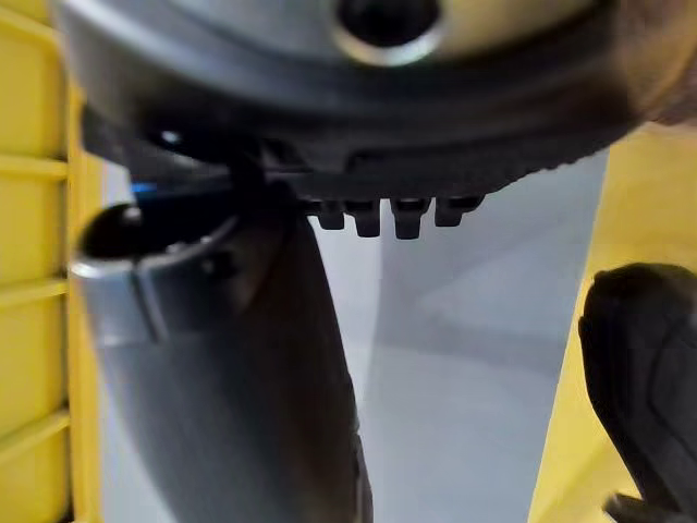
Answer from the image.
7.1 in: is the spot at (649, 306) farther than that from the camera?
nope

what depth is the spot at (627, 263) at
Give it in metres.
around 0.123 m

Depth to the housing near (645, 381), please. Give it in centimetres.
around 9.6 cm

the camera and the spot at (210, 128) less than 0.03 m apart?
nope

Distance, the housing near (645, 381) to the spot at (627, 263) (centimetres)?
around 4.8 cm

